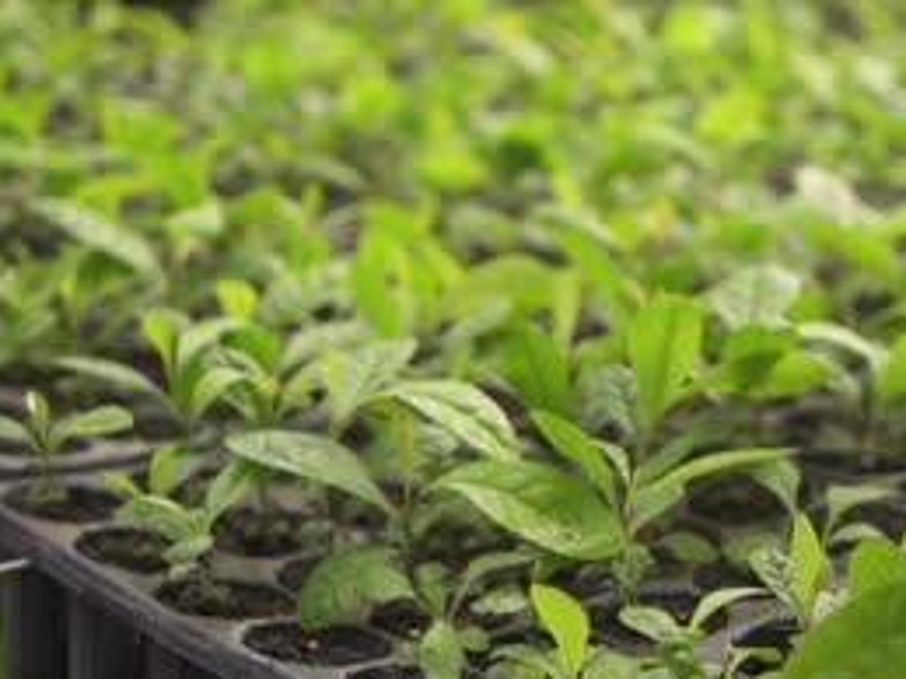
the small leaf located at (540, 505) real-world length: 54 mm
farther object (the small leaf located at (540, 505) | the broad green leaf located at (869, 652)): the small leaf
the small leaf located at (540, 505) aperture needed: 22 mm
